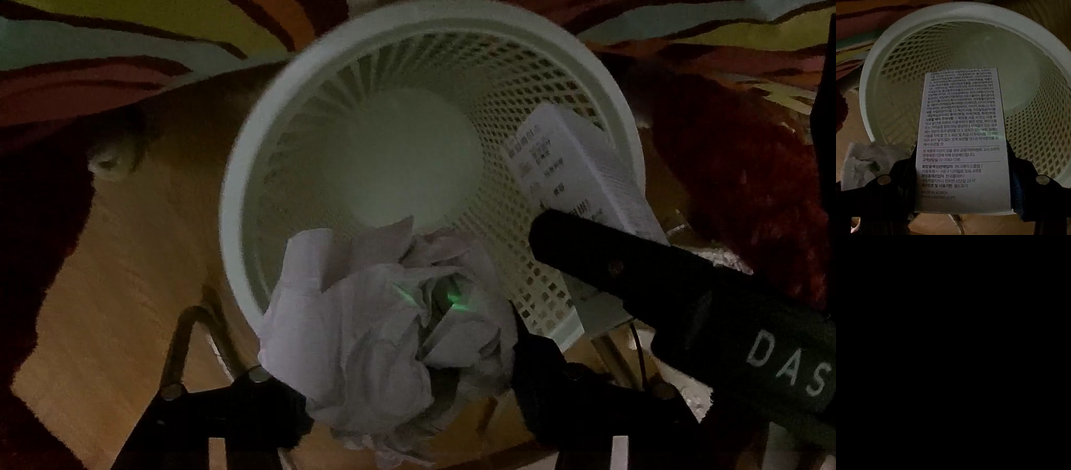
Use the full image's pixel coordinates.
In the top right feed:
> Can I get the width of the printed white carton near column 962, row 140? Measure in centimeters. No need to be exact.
4
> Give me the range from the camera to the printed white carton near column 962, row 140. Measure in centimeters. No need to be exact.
9
